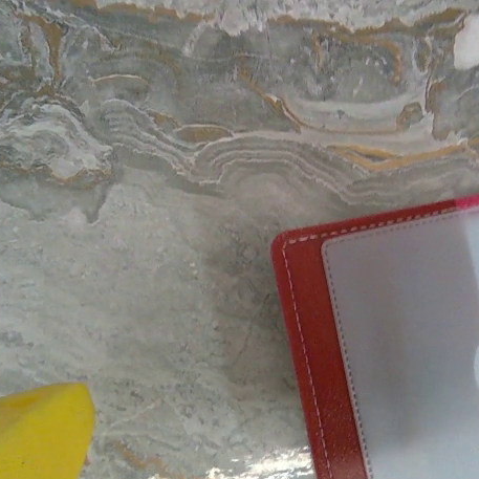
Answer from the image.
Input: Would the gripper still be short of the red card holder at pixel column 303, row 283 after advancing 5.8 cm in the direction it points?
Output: No.
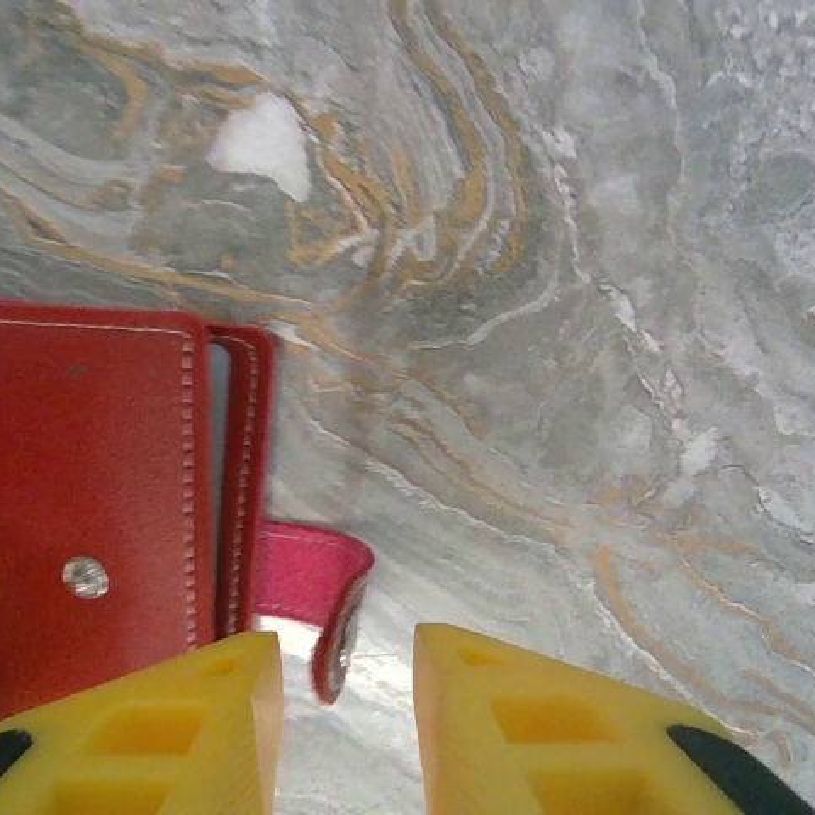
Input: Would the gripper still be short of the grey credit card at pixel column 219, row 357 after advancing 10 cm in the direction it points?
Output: No.
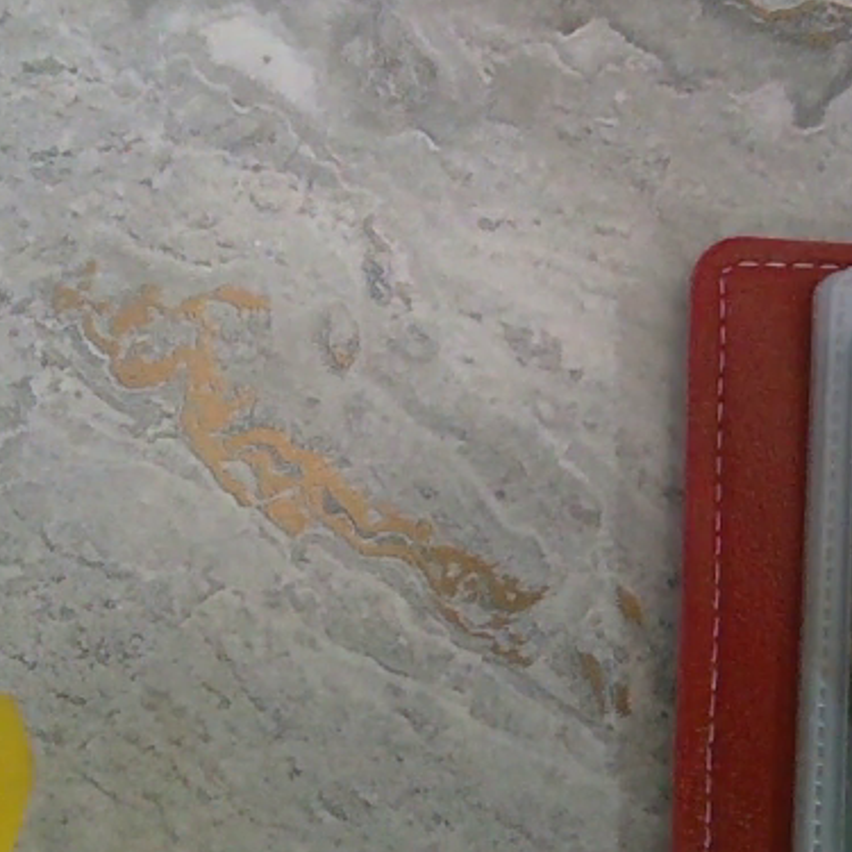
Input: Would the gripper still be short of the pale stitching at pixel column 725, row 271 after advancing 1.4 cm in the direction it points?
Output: Yes.
